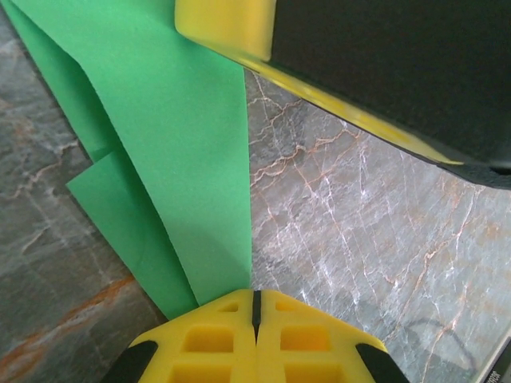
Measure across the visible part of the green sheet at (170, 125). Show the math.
Real span ≈ 3.9 cm
Opposite edges: (91, 155), (244, 98)
Span in the image = √((244 − 91)² + (155 − 98)²) = 163 px
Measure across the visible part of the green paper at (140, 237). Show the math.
Real span ≈ 1.2 cm
Opposite edges: (118, 253), (162, 224)
Span in the image = √((162 − 118)² + (253 − 224)²) = 53 px
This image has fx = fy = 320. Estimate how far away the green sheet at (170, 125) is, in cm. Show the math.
Depth = focal length × real span ÷ span in the image = 320 × 3.9 ÷ 163 = 7.7 cm
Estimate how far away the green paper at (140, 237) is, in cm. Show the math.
Depth = focal length × real span ÷ span in the image = 320 × 1.2 ÷ 53 = 7.2 cm
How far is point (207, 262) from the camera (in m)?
0.08
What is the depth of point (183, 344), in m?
0.06
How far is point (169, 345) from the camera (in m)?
0.06
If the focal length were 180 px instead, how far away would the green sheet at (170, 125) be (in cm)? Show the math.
Depth = focal length × real span ÷ span in the image = 180 × 3.9 ÷ 163 = 4.3 cm
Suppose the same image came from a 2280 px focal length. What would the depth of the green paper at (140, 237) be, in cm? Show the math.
Depth = focal length × real span ÷ span in the image = 2280 × 1.2 ÷ 53 = 51.6 cm
